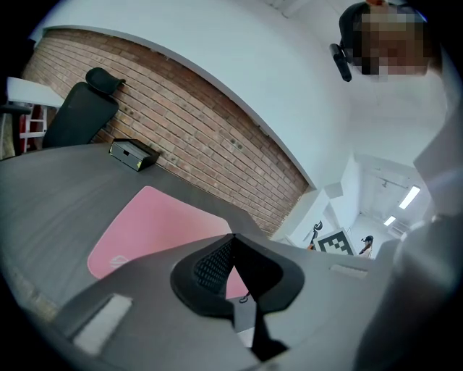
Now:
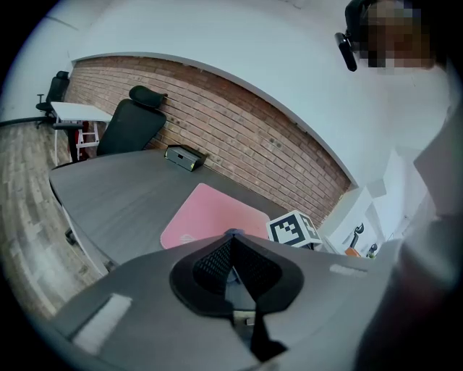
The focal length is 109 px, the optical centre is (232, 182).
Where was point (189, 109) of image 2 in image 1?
[146, 98]
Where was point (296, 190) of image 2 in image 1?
[256, 192]
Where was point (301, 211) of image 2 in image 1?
[261, 212]
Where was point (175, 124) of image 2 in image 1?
[128, 114]
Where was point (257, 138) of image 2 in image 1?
[218, 137]
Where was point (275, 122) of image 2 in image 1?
[237, 123]
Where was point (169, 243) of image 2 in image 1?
[97, 268]
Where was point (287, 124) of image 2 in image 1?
[250, 125]
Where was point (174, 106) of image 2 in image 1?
[130, 95]
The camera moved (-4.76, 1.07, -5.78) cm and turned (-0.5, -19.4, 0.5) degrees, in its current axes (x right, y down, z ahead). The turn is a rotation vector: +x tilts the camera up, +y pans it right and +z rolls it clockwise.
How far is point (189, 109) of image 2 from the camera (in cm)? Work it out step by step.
Same point in image 1: (146, 98)
Lens distortion: too large to triangulate
Depth by eye ≈ 73.5 cm
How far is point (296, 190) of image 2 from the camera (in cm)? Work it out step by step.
Same point in image 1: (256, 192)
Lens distortion: too large to triangulate
Depth by eye ≈ 95.0 cm
